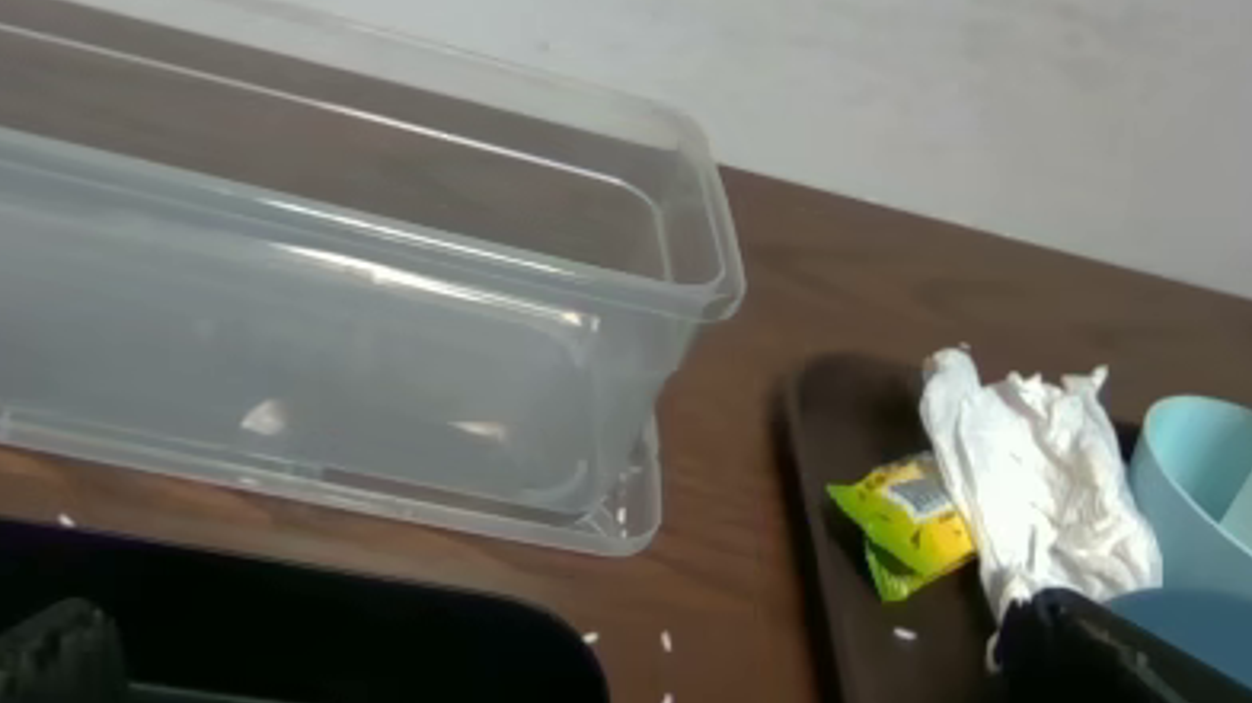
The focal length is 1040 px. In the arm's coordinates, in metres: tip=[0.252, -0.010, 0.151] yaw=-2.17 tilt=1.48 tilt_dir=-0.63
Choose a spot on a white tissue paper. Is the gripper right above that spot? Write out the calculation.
White tissue paper: at (1030, 455)
Where the gripper would land: below the picture
Gap right in the picture: about 0.207 m
Gap up in the picture: about 0.215 m
Picture right, in the arm's axes = (cos(yaw), sin(yaw)) = (cos(-2.17), sin(-2.17)) = (-0.564, -0.826)
Picture up, in the arm's axes = (-sin(yaw), cos(yaw)) = (0.826, -0.564)
Move = gap right * picture right + gap up * picture up = 0.207 * (-0.564, -0.826) + 0.215 * (0.826, -0.564) = (0.061, -0.292) m
New position = tip + move = (0.252, -0.010) + (0.061, -0.292) = (0.313, -0.302) m
Distance to move = sqrt(0.061^2 + (-0.292)^2) = 0.298 m
Lined up (within 0.02 m)? 0.298 >= 0.02, so no
